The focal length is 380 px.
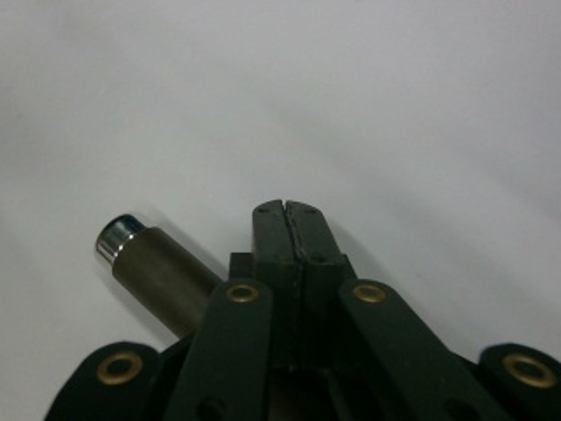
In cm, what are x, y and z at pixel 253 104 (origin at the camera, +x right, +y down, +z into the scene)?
(-1.0, -3.8, 13.6)

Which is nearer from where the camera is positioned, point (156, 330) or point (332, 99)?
point (156, 330)

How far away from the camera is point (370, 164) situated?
12.3 cm

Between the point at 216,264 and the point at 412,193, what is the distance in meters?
0.062

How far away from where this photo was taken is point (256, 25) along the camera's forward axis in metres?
0.151

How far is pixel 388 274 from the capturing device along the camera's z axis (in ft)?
0.358

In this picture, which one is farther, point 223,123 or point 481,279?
point 223,123

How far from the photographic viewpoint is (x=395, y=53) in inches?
5.52

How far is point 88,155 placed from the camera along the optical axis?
0.436 feet

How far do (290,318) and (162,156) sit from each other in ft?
0.266

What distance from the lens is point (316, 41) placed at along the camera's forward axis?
0.145m

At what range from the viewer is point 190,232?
118mm

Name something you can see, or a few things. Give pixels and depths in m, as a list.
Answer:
- cylinder (156,271): 0.085 m
- white table (449,132): 0.126 m

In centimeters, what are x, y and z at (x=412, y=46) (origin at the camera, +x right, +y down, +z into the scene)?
(4.7, -5.9, 14.1)

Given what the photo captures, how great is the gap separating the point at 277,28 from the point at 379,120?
57 millimetres

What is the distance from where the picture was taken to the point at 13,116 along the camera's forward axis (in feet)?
0.469
